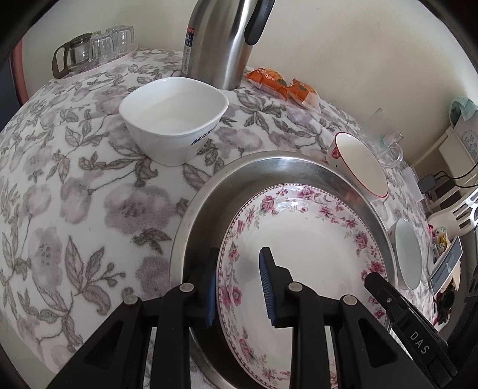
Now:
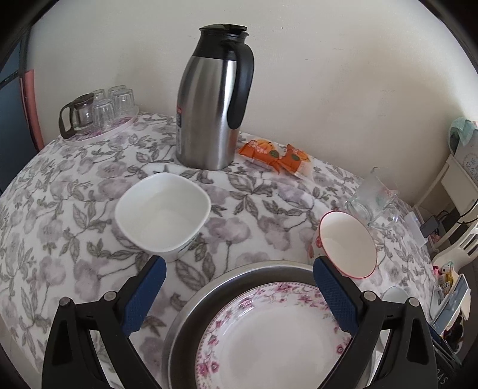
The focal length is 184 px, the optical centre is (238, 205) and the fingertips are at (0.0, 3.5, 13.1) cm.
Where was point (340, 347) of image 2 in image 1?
[364, 274]
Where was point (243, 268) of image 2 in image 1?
[264, 153]
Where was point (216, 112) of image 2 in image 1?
[230, 31]
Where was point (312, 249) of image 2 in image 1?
[328, 163]
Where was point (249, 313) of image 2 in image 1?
[272, 218]
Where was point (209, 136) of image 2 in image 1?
[219, 55]
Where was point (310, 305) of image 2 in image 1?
[331, 220]
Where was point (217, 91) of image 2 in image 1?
[234, 11]
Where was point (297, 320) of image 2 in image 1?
[319, 237]
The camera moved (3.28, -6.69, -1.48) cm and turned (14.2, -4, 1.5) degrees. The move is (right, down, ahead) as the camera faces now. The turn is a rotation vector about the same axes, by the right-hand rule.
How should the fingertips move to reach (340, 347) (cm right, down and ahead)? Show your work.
Same point in image 1: (364, 274)
Lens distortion: too large to triangulate
Depth ≈ 14.4 cm
Right of the camera ≈ 12.2 cm
Down from the camera ≈ 16.9 cm
Offset = (right, down, depth) - fingertips = (12.2, 16.9, 14.4) - (0.0, 3.5, 13.1) = (12.2, 13.4, 1.3) cm
Would the fingertips close on that exact spot? no
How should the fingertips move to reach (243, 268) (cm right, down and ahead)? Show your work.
Same point in image 1: (264, 153)
Lens distortion: small
Without the rotation = (264, 153) rotated by (-14.2, 4, -1.5) degrees = (275, 199)
Shift in y = 199 - 268 = -69 px
Pixels from centre = 199 - 205 = -6 px
Depth = (focal length * move down - pixels from centre * move ahead) / shift = (184 * (-6.69) - (-6) * (-1.48)) / (-69) = (-1230.96 - 8.88) / (-69) = -1239.84 / (-69) = 18.0 cm
Right of the camera ≈ 0.5 cm
Down from the camera ≈ 6.4 cm
Offset = (right, down, depth) - fingertips = (0.5, 6.4, 18.0) - (0.0, 3.5, 13.1) = (0.5, 2.9, 4.9) cm
Would the fingertips close on that exact spot? no
